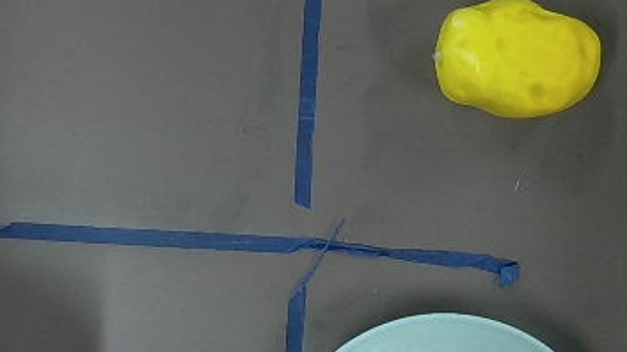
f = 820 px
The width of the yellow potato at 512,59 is 62 mm.
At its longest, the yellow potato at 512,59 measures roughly 88 mm.
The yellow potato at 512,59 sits 436 mm from the camera.
